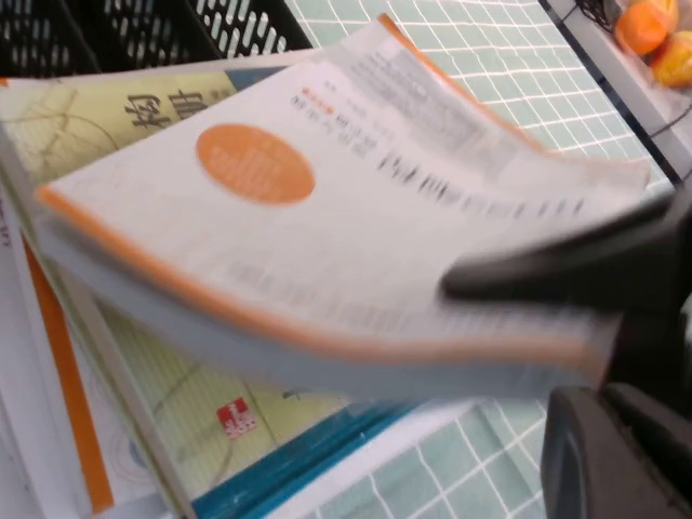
- line length the spot at pixel 88,324 to the spot at pixel 16,324 (millimeters): 37
- the spot at pixel 88,324 depth (millimeters): 255
- the spot at pixel 102,421 z-depth (millimeters): 254
- the spot at pixel 654,146 / the spot at pixel 40,373 distance (millimeters): 1048
